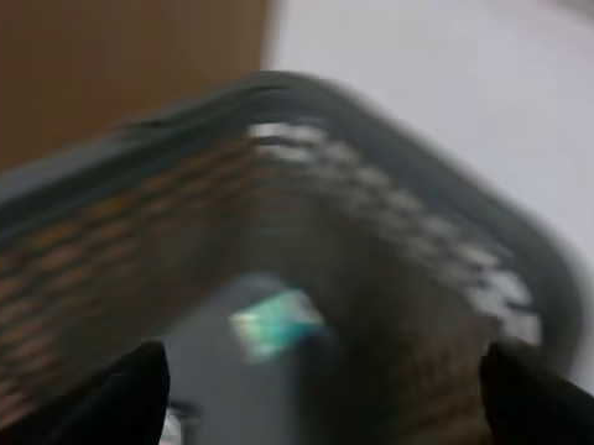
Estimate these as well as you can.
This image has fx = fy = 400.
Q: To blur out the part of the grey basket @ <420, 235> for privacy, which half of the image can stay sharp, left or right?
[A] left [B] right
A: [A]
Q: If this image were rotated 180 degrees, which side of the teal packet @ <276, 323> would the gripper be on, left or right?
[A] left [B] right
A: [A]
